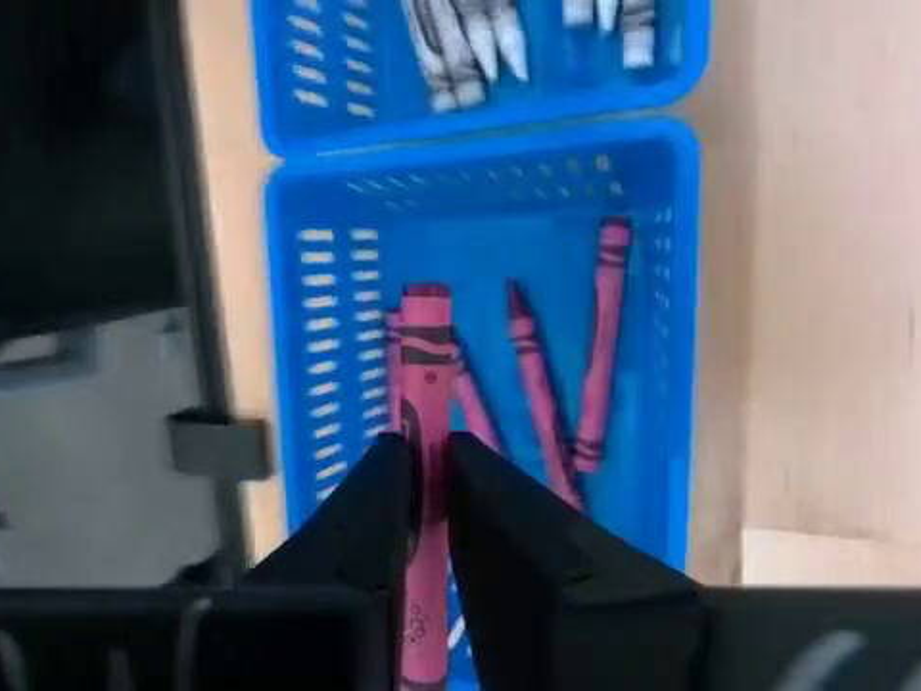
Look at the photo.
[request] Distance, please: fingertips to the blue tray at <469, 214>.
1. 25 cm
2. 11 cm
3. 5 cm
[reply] 2.
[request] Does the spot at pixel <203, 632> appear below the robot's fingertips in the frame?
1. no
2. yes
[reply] 2.
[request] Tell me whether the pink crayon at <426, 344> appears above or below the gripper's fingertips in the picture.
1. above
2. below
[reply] 1.
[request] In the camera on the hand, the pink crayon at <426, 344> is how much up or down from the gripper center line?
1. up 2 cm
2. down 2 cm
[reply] 1.
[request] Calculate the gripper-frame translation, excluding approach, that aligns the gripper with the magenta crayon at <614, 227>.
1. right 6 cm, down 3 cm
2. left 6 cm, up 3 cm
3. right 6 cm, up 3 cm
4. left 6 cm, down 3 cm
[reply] 3.
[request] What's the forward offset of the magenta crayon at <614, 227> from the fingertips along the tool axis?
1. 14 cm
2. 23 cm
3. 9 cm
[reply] 3.
